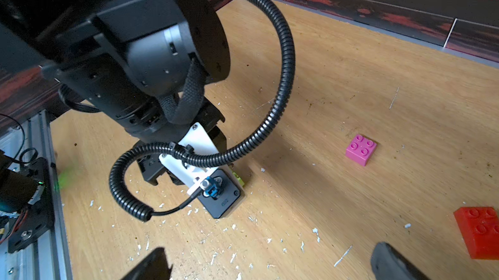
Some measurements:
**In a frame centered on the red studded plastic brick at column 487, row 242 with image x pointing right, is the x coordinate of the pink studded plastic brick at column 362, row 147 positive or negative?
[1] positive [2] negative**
[2]

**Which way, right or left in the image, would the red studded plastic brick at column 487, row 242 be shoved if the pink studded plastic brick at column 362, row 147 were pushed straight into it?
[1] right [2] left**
[1]

